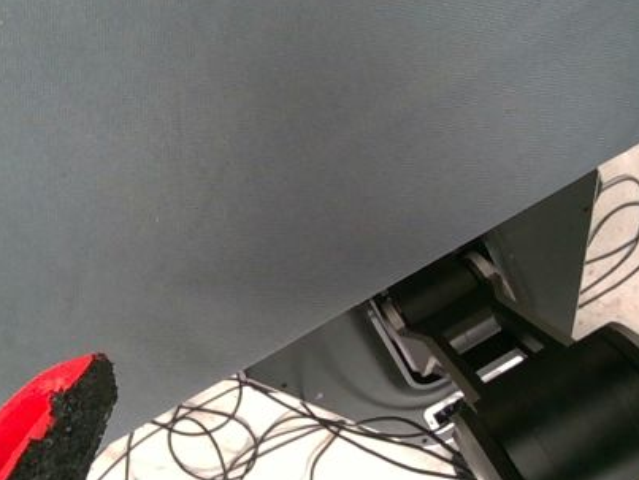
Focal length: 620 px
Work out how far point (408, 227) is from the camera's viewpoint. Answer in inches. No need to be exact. About 9 inches.
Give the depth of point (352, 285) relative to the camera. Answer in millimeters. About 239 millimeters.
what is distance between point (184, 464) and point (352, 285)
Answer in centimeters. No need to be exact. About 114 centimeters.
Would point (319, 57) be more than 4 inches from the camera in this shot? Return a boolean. True
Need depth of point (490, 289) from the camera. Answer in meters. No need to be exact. About 0.82 meters.
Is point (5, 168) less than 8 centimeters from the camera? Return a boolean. False
